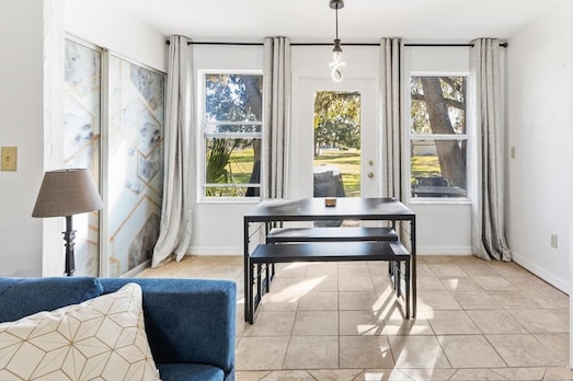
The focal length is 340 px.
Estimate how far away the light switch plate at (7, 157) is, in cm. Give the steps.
Endpoints: (9, 146), (9, 171)
Actual size ≈ 13.2 cm
Size in pixels = 171 - 146 = 25 px
Depth = focal length · actual size / size in pixels = 340 · 13.2 / 25 = 179.5 cm
